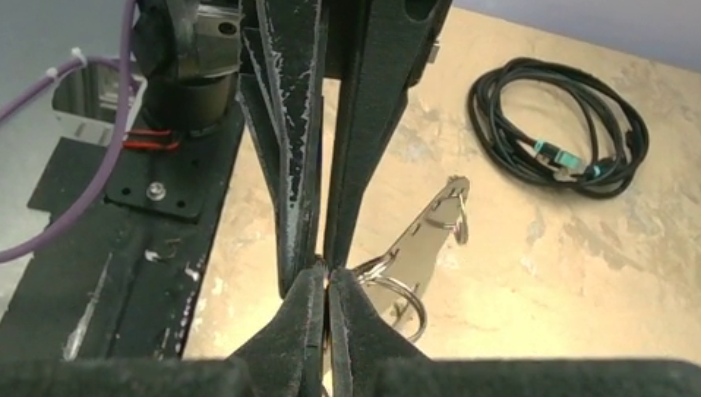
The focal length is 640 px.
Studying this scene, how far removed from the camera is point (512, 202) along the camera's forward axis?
1.836ft

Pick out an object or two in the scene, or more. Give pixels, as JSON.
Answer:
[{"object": "black coiled cable", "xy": [561, 123]}]

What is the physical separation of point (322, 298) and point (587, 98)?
1.981ft

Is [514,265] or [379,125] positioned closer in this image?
[379,125]

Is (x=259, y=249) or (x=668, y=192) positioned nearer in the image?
(x=259, y=249)

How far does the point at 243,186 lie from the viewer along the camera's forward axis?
0.501 metres

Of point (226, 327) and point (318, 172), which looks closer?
point (318, 172)

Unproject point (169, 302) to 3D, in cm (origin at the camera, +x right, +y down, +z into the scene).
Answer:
(-12.2, 6.9, 42.9)

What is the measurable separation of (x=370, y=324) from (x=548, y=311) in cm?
43.3

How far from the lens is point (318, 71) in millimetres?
154

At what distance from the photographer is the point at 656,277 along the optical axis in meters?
0.551

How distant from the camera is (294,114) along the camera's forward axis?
0.504 ft

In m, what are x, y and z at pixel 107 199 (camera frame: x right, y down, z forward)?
(-0.175, 0.001, 0.454)

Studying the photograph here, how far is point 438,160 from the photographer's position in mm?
568

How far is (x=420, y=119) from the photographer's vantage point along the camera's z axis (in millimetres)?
593

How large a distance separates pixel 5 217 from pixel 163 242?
10.7 centimetres

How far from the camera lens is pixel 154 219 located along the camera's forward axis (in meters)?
0.460
